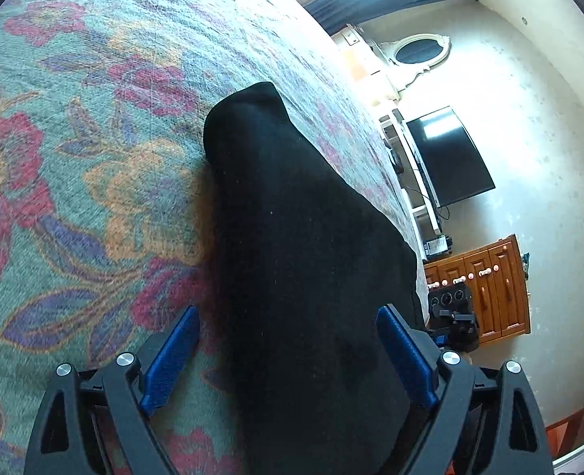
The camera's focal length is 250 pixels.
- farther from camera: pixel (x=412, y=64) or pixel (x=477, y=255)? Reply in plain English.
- I'd go with pixel (x=412, y=64).
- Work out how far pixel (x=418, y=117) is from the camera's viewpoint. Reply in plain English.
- The camera is 1.91m from pixel (x=418, y=117).
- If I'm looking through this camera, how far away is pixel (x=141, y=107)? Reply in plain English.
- Depth: 0.11m.
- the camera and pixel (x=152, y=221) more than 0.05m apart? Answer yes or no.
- Yes.
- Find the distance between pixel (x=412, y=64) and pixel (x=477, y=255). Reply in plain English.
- Looks like 2.23m.
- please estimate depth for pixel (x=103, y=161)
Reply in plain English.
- Depth: 0.09m.
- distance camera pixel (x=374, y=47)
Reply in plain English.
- It's 2.27m away.
